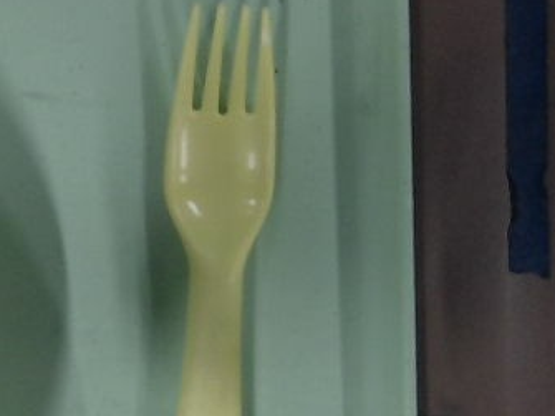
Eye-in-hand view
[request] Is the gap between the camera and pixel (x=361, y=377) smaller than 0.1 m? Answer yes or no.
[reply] no
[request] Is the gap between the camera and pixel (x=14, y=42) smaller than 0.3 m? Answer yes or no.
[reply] yes
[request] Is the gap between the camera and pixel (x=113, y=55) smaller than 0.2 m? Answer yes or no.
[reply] yes
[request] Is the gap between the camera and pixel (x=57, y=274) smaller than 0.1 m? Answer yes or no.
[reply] no
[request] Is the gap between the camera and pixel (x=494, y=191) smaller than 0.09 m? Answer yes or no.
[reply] no
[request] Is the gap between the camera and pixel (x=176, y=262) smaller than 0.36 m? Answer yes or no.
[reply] yes
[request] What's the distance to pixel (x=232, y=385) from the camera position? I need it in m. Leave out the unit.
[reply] 0.185
